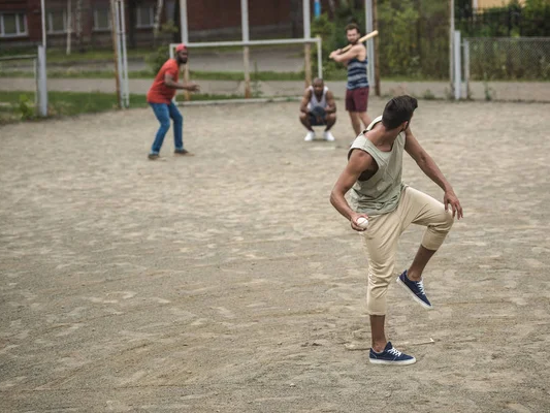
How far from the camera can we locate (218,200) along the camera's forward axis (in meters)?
12.3

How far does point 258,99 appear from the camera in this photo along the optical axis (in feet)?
79.7

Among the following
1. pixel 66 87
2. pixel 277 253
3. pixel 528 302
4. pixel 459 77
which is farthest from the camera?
pixel 66 87

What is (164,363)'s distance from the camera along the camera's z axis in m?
6.50

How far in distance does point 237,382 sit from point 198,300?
1.93 metres

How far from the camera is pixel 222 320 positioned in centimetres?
741

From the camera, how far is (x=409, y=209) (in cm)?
669

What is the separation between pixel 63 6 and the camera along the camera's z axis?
3030cm

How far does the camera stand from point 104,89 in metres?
28.3

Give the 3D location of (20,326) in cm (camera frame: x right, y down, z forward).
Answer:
(-180, 85, 750)

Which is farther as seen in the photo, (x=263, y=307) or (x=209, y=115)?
(x=209, y=115)

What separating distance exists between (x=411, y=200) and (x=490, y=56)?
18575mm

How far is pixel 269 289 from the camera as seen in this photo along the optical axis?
26.9 feet

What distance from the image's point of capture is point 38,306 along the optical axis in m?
8.02

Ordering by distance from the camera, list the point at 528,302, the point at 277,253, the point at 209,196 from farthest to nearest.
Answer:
1. the point at 209,196
2. the point at 277,253
3. the point at 528,302

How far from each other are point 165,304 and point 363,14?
29.0 meters

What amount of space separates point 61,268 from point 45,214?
9.26 feet

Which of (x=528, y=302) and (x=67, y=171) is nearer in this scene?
(x=528, y=302)

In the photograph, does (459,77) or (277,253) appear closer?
(277,253)

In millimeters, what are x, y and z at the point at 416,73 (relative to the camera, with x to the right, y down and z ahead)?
(3552, -3332, 26634)

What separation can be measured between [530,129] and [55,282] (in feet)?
34.3

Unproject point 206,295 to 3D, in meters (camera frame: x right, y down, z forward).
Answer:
(-0.52, 0.68, 8.09)

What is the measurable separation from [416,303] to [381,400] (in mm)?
2084
